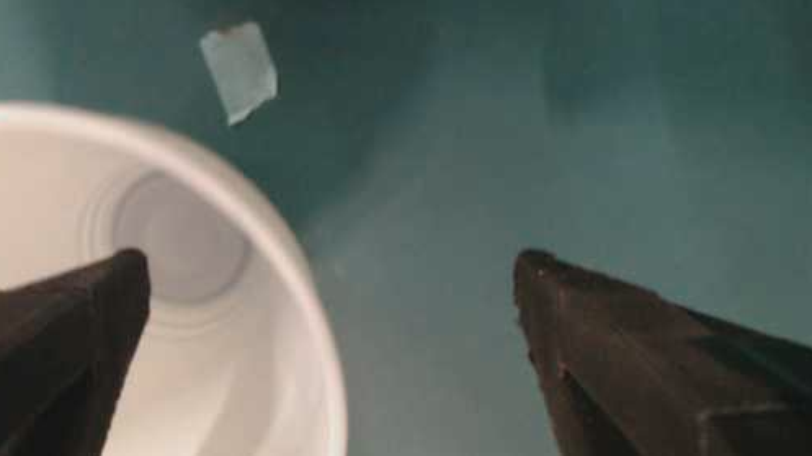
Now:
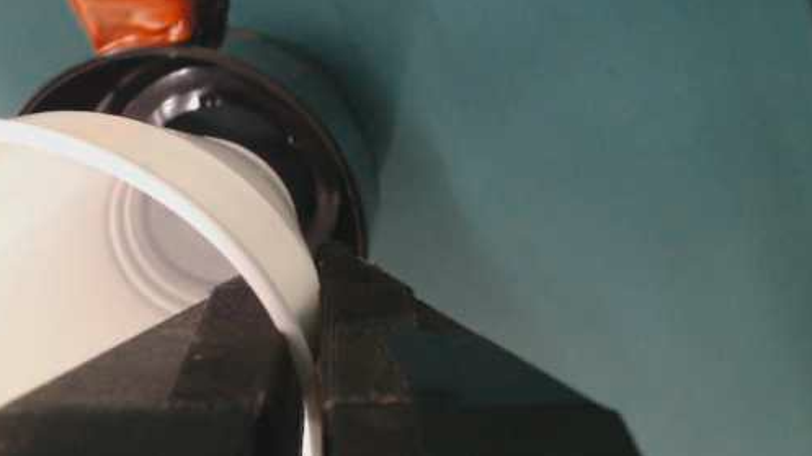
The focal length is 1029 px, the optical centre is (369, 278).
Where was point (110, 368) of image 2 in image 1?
on the gripper
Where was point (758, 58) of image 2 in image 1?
out of view
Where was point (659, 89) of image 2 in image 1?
out of view
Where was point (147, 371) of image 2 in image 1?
on the gripper
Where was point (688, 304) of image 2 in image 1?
out of view
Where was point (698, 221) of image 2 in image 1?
out of view
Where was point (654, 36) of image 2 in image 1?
out of view
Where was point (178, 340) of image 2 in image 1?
on the gripper
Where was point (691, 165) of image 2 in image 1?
out of view
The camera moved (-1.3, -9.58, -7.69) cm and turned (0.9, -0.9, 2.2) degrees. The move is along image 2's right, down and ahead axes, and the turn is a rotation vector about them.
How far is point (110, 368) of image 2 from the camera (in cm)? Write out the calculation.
In image 1: it moves with the camera, so can't triangulate
Estimated depth ≈ 8.1 cm
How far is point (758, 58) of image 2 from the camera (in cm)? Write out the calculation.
In image 1: out of view, so can't triangulate
Estimated depth ≈ 23.7 cm
